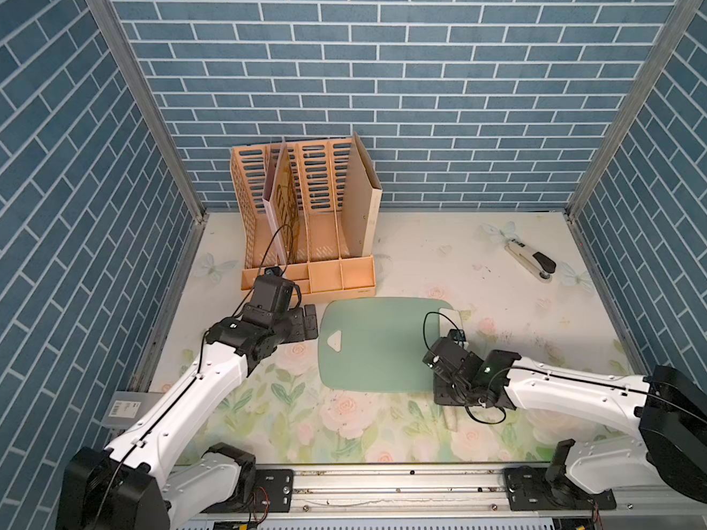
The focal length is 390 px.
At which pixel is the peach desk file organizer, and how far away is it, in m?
(310, 212), 1.206 m
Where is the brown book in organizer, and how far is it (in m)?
(280, 191), 0.901 m
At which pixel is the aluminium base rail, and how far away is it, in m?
(348, 497), 0.744 m
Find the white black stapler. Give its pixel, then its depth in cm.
(542, 266), 105.2 cm
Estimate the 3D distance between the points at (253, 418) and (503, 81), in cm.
96.1
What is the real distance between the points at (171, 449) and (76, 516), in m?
0.096
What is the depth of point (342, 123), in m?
1.034
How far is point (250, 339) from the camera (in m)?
0.569
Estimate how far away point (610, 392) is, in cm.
48.9
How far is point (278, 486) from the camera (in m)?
0.752
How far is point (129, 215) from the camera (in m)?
0.926
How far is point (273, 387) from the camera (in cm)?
88.2
